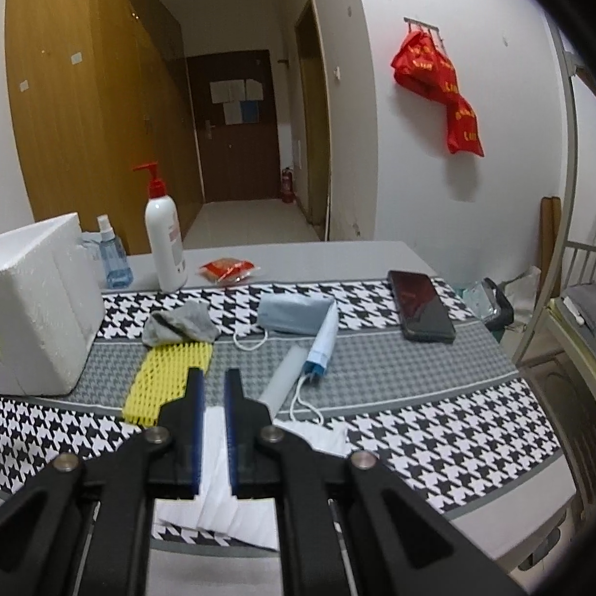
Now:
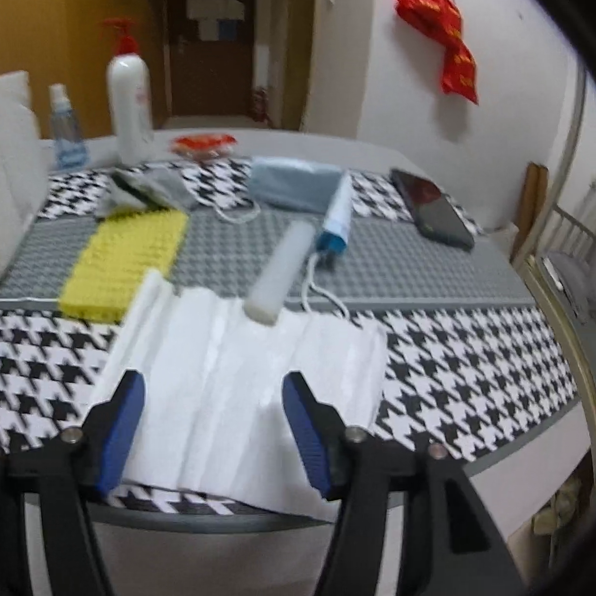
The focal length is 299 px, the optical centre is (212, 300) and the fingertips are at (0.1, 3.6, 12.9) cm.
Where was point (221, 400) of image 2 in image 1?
[227, 480]
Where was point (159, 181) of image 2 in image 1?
[190, 318]
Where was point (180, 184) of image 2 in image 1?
[206, 318]
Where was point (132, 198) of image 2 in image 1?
[170, 332]
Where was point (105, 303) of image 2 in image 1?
[155, 416]
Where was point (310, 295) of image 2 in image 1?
[297, 407]
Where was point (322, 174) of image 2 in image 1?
[315, 305]
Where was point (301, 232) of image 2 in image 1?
[296, 358]
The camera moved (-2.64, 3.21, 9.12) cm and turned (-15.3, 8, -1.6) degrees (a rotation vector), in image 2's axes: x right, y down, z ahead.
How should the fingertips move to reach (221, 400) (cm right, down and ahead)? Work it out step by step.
Same point in image 1: (227, 480)
Lens distortion: significant, but it mostly cancels in the depth
With the camera's turn undone = (227, 480) rotated by (15.3, -8, 1.6) degrees = (182, 384)
Shift in x = 182 - 221 = -39 px
Pixels from centre = 182 - 212 = -30 px
Depth = (focal length * move right - pixels from centre * move ahead) / shift = (299 * (-2.64) - (-30) * 9.12) / (-39) = (-789.36 - (-273.6)) / (-39) = -515.76 / (-39) = 13.2 cm
Right of the camera ≈ 0.4 cm
Down from the camera ≈ 4.6 cm
Offset = (right, down, depth) - fingertips = (0.4, 4.6, 13.2) - (0.1, 3.6, 12.9) = (0.3, 1.0, 0.3) cm
Between the fingers? maybe
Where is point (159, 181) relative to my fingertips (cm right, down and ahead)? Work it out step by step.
Same point in image 1: (190, 318)
Lens distortion: too large to triangulate
Depth ≈ 24.9 cm
Right of the camera ≈ -4.8 cm
Down from the camera ≈ -10.6 cm
Offset = (right, down, depth) - fingertips = (-4.8, -10.6, 24.9) - (0.1, 3.6, 12.9) = (-4.9, -14.2, 12.0) cm
Between the fingers? no
